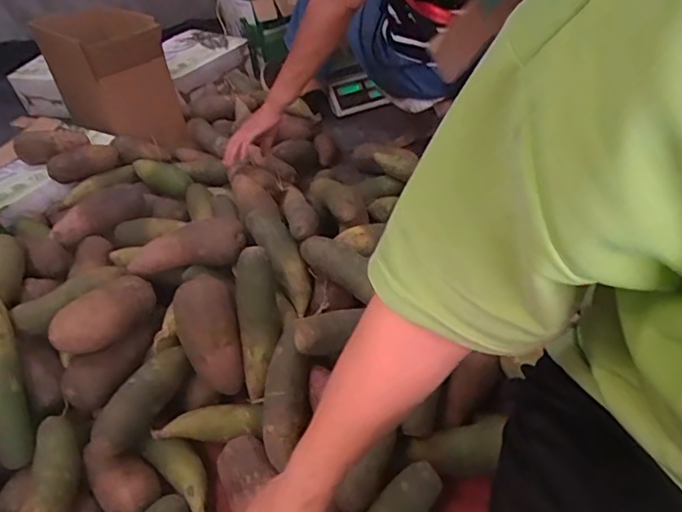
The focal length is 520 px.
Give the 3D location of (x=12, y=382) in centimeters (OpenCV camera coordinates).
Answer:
(-43.6, 16.8, 67.1)

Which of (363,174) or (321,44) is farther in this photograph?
(363,174)

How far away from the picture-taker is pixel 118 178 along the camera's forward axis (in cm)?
115.5

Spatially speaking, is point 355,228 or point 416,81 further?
point 416,81

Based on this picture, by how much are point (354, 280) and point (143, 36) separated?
84.9cm

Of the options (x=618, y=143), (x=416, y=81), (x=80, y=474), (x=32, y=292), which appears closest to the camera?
(x=618, y=143)

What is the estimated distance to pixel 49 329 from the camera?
2.316 ft

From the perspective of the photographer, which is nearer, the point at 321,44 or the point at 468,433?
the point at 468,433

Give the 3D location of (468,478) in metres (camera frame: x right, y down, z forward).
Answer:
(0.151, 0.265, 0.620)

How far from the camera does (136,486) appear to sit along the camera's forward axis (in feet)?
2.09

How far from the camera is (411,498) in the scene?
55.6 cm

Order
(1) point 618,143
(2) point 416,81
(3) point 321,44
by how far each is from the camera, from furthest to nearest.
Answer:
(2) point 416,81, (3) point 321,44, (1) point 618,143

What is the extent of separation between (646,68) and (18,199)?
1.19 m

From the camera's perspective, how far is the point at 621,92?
169 millimetres

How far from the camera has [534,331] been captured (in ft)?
0.90

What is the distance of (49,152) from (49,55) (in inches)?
14.83

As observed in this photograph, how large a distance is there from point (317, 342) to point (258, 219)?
249 mm

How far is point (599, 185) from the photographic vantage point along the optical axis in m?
0.18

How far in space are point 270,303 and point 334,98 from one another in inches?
36.53

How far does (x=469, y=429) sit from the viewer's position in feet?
2.11

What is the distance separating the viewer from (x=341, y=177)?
1270mm

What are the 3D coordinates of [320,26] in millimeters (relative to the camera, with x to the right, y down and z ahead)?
(-36, -402, 904)

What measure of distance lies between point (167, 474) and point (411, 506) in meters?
0.33
